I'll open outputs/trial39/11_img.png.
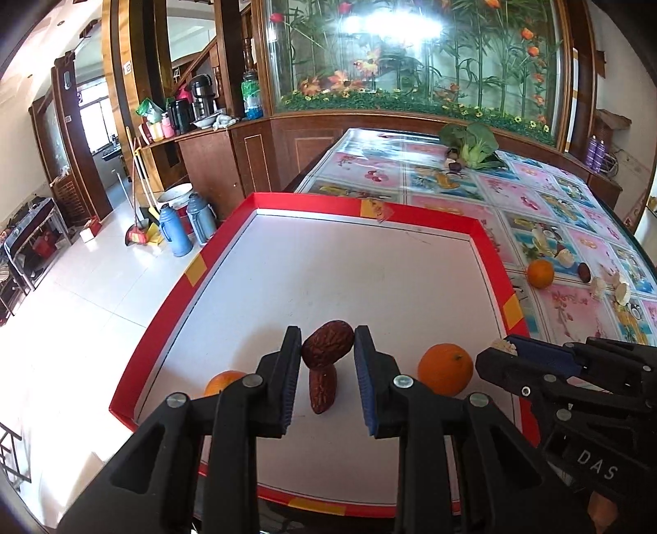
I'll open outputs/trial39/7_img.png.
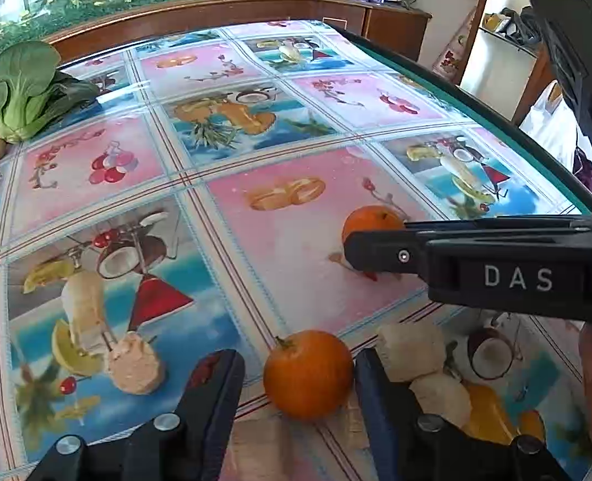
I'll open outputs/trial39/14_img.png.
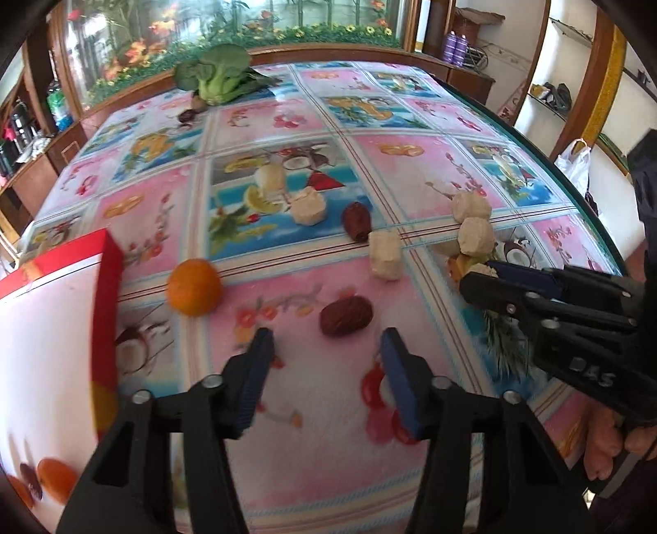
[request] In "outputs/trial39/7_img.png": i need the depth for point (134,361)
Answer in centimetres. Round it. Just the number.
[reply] 12
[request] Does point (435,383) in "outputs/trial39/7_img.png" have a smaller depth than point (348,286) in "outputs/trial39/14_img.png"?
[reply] yes
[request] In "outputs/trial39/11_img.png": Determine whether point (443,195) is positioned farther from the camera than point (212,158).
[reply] no
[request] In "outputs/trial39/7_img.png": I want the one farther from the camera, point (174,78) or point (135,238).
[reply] point (174,78)
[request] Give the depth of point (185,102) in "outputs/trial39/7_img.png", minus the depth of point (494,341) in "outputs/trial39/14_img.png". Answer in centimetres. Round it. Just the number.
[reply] 17
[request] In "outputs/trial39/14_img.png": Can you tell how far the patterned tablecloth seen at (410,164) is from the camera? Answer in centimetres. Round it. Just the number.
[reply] 21
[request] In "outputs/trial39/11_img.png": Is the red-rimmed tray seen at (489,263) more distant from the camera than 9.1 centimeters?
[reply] yes
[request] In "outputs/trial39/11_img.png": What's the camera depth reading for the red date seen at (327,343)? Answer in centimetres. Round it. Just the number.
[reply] 11
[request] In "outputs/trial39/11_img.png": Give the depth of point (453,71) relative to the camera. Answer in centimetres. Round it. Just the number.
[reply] 87
